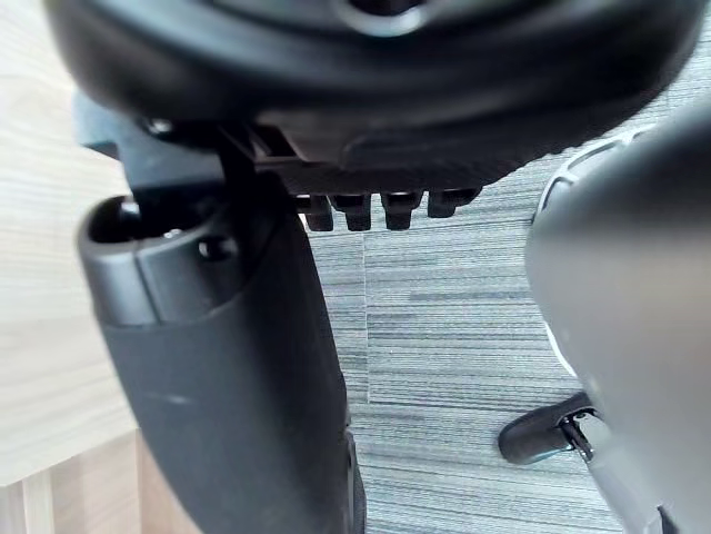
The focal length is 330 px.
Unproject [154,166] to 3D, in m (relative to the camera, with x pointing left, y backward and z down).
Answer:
(0.031, -0.050, -0.016)

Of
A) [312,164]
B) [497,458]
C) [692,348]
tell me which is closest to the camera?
[312,164]

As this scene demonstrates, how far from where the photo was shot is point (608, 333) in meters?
0.149

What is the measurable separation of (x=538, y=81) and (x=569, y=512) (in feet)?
2.379

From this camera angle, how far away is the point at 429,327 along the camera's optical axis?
597 millimetres

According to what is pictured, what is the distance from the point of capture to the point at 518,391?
1.849ft

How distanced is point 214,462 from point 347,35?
66 millimetres

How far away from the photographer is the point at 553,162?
54.4 cm

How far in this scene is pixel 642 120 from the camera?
1.660 feet

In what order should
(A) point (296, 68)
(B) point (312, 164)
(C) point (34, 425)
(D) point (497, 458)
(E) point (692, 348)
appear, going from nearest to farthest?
(A) point (296, 68) → (B) point (312, 164) → (E) point (692, 348) → (C) point (34, 425) → (D) point (497, 458)

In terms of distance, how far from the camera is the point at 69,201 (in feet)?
0.775

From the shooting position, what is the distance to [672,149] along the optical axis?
0.139m

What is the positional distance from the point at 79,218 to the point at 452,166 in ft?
0.937

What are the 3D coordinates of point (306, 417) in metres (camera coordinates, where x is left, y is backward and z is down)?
(0.011, -0.066, 0.029)

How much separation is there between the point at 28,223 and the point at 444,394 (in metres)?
0.581

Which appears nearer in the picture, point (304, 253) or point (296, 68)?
point (296, 68)

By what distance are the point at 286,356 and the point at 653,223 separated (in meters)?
0.148

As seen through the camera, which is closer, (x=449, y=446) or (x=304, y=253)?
(x=304, y=253)

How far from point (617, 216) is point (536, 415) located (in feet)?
1.664

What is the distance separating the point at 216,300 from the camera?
0.163 feet

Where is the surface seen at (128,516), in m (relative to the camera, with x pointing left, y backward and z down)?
(0.435, -0.610, 0.455)

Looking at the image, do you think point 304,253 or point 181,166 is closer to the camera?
point 181,166

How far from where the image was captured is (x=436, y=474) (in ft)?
1.958
